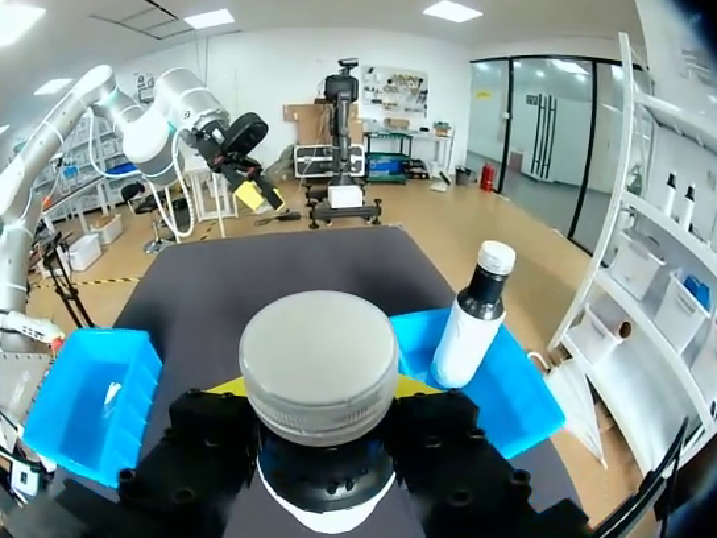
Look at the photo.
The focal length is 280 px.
Query: Estimate the camera's range to the spot at pixel (415,111).
A. 386 cm
B. 623 cm
C. 239 cm
D. 1007 cm
Result: A
Query: Which is closer to the camera if you compare the bottle at (319,365) and the spot at pixel (281,82)?
A. the spot at pixel (281,82)
B. the bottle at (319,365)
Result: B
Query: depth from camera for the spot at pixel (307,177)
A. 338 cm
B. 205 cm
C. 557 cm
D. 917 cm
Result: A
Query: The spot at pixel (357,285) is how far from the camera?
A. 55 cm
B. 85 cm
Result: A
Query: Distance of the spot at pixel (293,219) from the lens?
A. 263 cm
B. 132 cm
C. 523 cm
Result: A
Query: Say which is more distant from the camera: the spot at pixel (564,326) or the spot at pixel (307,207).
A. the spot at pixel (307,207)
B. the spot at pixel (564,326)
Result: A
Query: how far between the spot at pixel (307,207) and the bottle at (319,365)
A. 2093 cm
B. 295 cm
C. 566 cm
D. 1089 cm
Result: B
Query: what's the real distance the spot at pixel (281,82) to the spot at pixel (415,111)
A. 434 cm
B. 210 cm
C. 898 cm
Result: B
